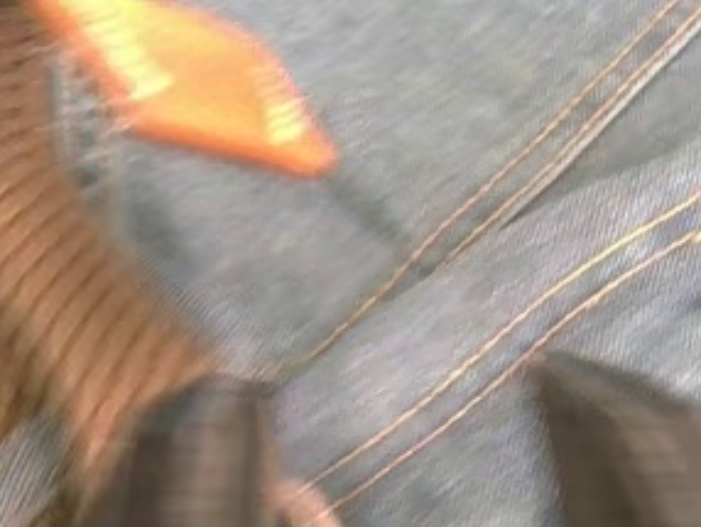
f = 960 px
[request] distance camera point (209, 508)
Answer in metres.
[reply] 0.070
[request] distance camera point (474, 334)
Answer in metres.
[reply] 0.187
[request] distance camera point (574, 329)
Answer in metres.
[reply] 0.186
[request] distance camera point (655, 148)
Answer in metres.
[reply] 0.219
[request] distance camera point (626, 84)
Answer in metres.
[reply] 0.231
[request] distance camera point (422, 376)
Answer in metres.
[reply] 0.183
